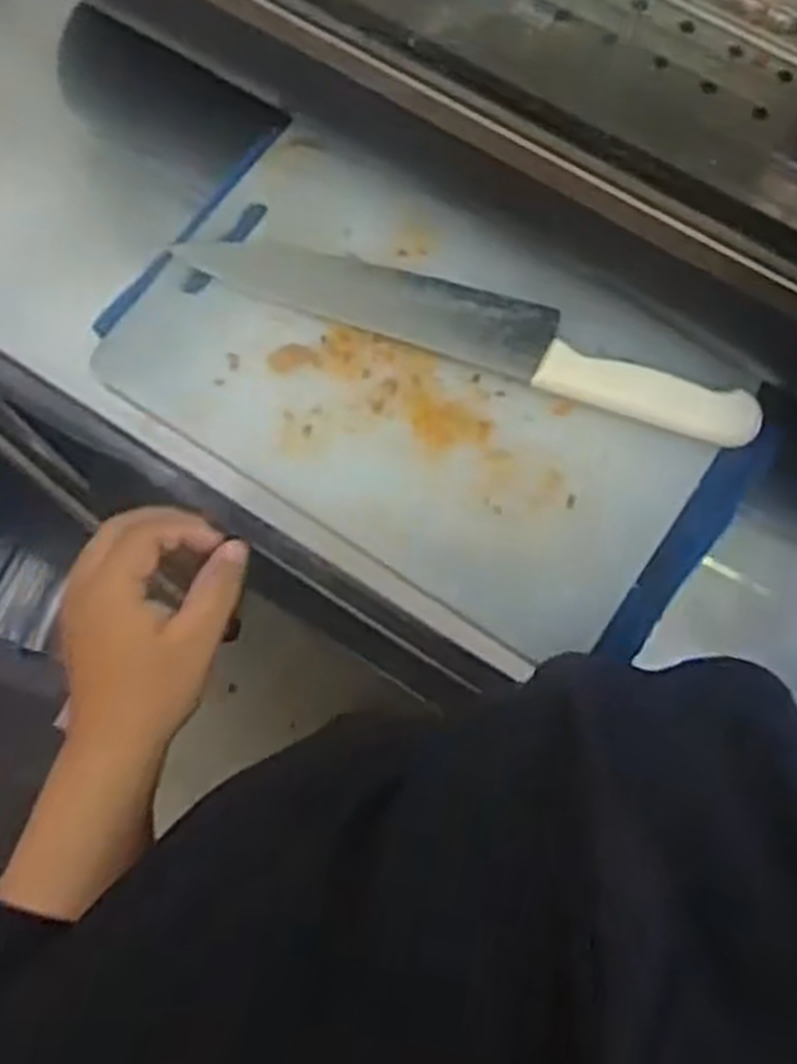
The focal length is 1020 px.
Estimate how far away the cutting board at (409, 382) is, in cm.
62.2
